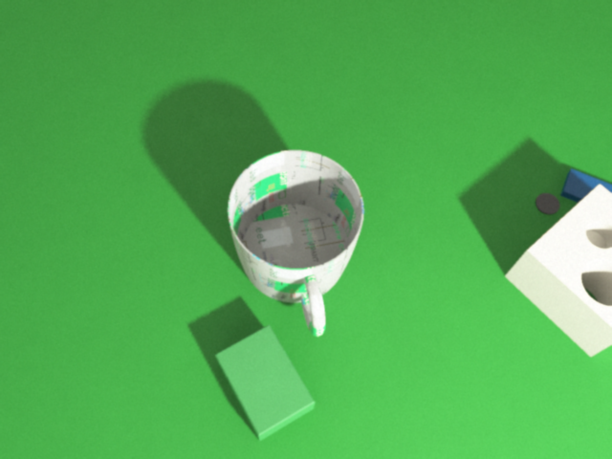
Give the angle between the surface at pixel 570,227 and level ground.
0 degrees
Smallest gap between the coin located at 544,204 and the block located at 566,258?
1.0 cm
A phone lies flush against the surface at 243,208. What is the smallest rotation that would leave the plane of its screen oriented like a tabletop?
86 degrees
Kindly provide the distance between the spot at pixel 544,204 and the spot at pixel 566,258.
9.3 cm
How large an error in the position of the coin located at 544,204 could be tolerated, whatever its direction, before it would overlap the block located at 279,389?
26.0 cm
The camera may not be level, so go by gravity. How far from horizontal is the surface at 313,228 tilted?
0 degrees
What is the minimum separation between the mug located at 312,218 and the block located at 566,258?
12.9 cm
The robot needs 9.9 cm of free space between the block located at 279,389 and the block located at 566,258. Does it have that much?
yes
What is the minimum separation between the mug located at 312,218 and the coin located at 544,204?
17.5 cm
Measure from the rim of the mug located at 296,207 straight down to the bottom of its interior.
7.5 cm
